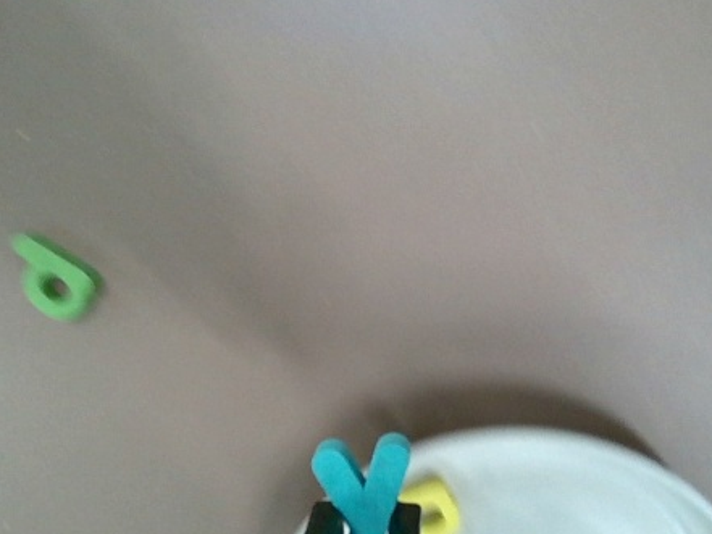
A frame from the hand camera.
Operator: How far back from the lens is the surface at (283, 339) (cm)? A rough figure will do. Say it as you would aloud.
Robot: twenty-five centimetres
Operator: Now find how far the surface at (701, 297) is from the surface at (552, 389). Report lengths in cm. A rough figure will do. Say it as you would aloud.
Robot: six centimetres
Operator: From this vantage point, how far off is the surface at (701, 297) (cm)? A rough figure will do. Say it as you would aloud.
Robot: twenty-two centimetres
